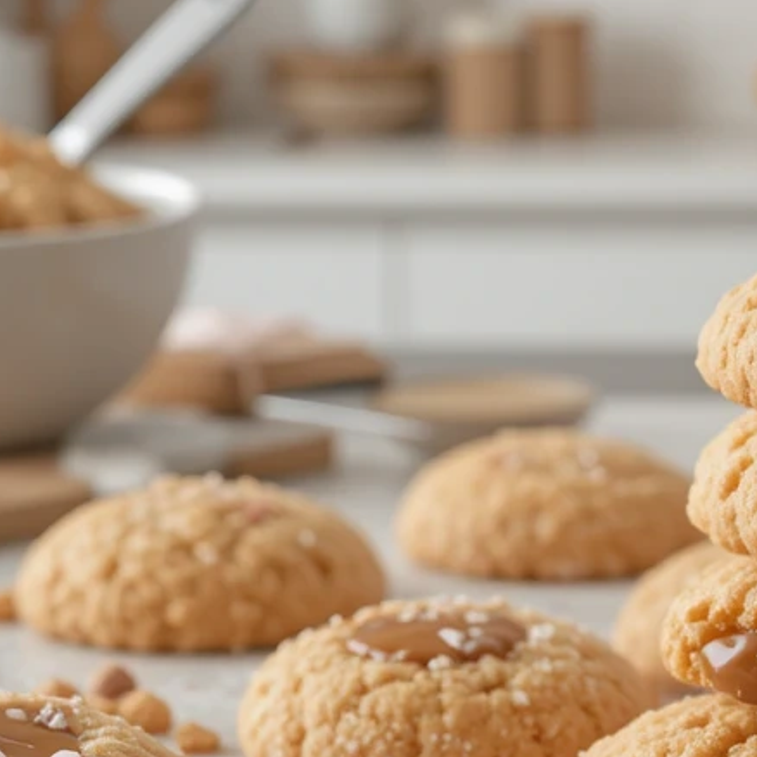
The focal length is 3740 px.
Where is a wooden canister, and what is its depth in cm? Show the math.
Pixel: (559, 75)
Endpoints: (557, 14), (562, 135)
Span in the image = √((562 − 557)² + (135 − 14)²) = 121 px
Real span ≈ 13.7 cm
Distance from the camera = focal length × real span ÷ span in the image = 3740 × 13.7 ÷ 121 = 423.5 cm
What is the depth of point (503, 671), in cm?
227.3
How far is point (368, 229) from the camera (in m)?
3.917
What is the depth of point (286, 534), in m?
2.441
